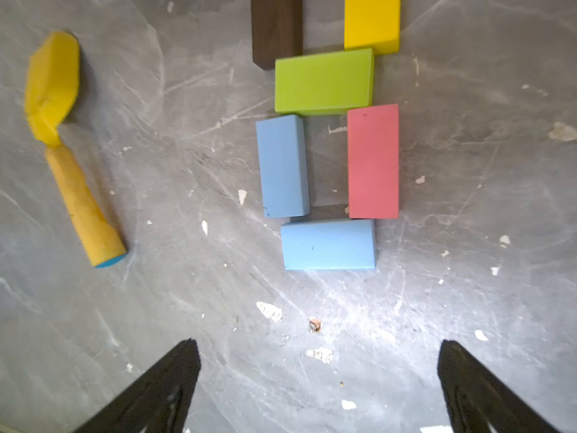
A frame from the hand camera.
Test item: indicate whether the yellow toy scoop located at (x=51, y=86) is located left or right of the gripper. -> left
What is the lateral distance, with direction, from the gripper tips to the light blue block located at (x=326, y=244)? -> right 0.7 cm
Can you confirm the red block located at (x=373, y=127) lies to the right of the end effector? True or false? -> true
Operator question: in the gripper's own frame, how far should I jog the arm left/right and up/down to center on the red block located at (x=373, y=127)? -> right 3.3 cm, up 6.3 cm
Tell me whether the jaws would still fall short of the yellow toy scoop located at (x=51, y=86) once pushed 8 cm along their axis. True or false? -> true
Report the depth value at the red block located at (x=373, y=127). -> 14.3 cm
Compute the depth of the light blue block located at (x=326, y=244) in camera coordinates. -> 15.7 cm
